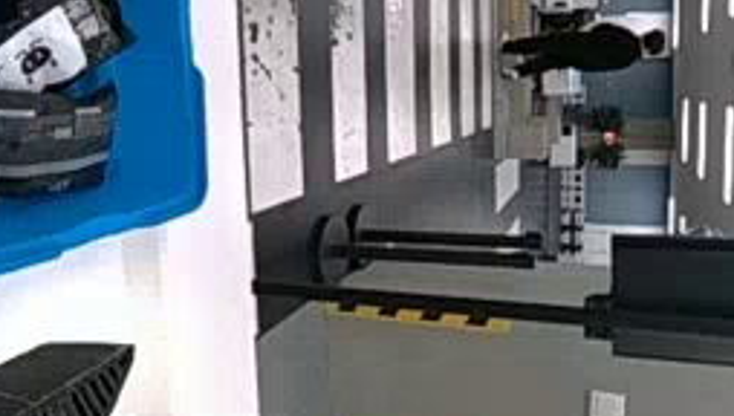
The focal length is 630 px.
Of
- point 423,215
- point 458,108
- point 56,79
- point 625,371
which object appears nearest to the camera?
point 56,79

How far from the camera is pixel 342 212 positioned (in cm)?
294.0

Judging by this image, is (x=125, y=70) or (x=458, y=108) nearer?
(x=125, y=70)

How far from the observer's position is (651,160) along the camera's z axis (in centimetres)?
1059.9

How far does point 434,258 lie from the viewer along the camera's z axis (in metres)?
2.581

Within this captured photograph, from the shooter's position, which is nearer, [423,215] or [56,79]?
[56,79]

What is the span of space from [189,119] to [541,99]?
9088mm

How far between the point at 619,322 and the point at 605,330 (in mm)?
47

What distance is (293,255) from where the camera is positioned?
250.4 centimetres

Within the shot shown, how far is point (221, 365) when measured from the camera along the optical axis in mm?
704

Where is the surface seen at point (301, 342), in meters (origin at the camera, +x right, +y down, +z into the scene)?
(-0.267, 0.544, 2.605)

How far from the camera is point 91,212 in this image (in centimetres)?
44.7

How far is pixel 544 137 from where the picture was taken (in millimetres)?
7411

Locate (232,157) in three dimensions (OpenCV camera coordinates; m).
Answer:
(-0.153, -0.058, 0.708)

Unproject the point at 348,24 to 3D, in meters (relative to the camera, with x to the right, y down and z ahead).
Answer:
(-0.091, -0.873, 2.907)

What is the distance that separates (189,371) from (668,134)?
11166 millimetres

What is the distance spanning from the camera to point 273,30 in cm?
225.8

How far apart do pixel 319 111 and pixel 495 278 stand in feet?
3.579

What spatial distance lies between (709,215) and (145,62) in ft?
29.140

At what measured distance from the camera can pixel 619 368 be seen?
7.842 feet

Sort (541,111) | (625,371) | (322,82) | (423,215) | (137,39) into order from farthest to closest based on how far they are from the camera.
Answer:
(541,111) → (423,215) → (322,82) → (625,371) → (137,39)

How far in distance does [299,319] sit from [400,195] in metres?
1.401

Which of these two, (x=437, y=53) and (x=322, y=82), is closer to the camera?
(x=322, y=82)
